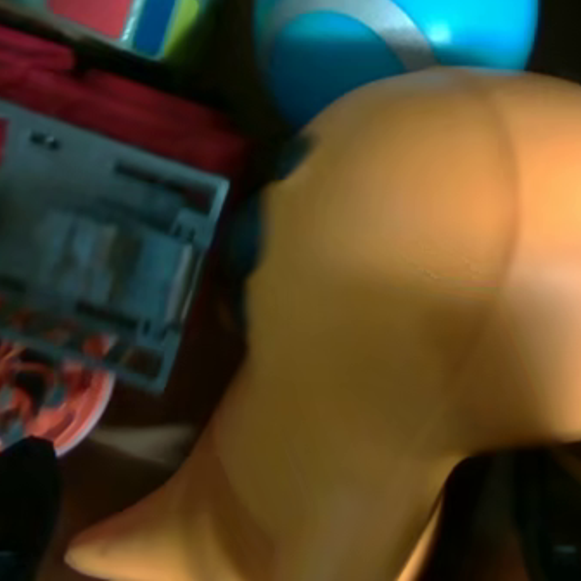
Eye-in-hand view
Input: Fingertips to the blue ball: how far?
A: 82mm B: 43mm C: 22mm
Output: A
Input: Under 23mm from my fingertips to the yellow toy?
A: Yes B: No
Output: B
